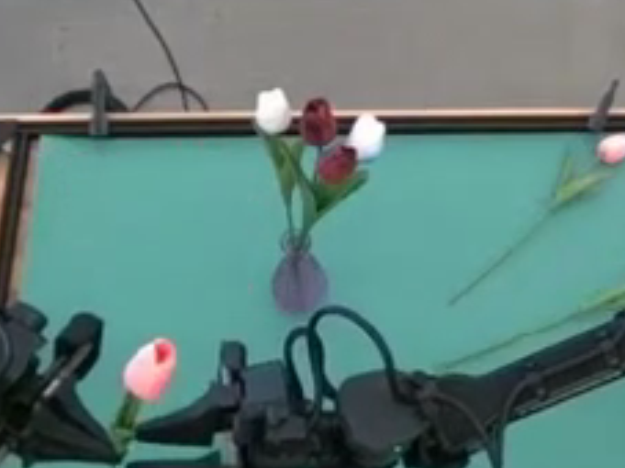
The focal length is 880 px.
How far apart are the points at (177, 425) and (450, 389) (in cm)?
21.9
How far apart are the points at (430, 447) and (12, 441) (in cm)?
32.3
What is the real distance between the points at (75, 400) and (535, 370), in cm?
36.8
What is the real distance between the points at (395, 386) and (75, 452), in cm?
26.4
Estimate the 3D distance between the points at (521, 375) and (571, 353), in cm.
4.2
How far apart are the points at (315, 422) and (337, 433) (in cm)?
1.9
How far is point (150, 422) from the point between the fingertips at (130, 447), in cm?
2.4
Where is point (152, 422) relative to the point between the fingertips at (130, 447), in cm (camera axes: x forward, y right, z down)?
1.1, 1.5, -1.7
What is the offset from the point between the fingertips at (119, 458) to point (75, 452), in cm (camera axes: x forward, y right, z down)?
-0.7, -3.3, -0.6
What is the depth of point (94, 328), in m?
0.739
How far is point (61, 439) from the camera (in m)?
0.684
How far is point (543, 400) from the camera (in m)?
0.685
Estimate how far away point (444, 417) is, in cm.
70.4
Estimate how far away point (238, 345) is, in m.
0.723
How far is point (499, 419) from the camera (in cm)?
70.1
